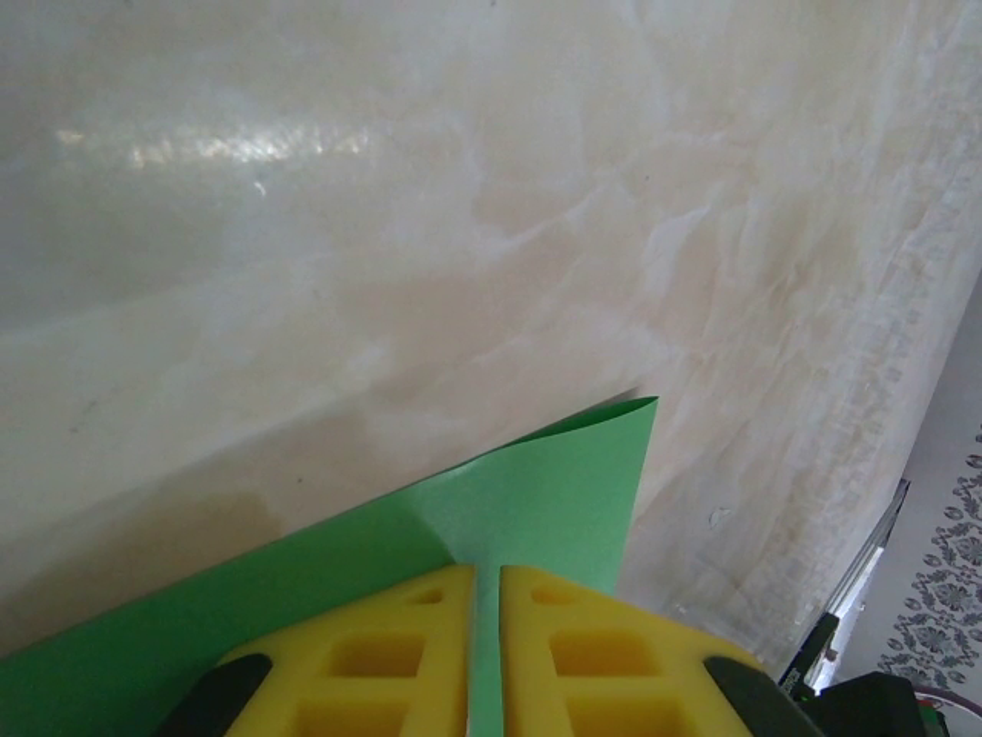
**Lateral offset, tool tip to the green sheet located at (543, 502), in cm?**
Right 1.0 cm.

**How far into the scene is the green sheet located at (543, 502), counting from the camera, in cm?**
Approx. 10.1 cm.

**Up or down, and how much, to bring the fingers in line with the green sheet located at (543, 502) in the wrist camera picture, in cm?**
Up 0.8 cm.

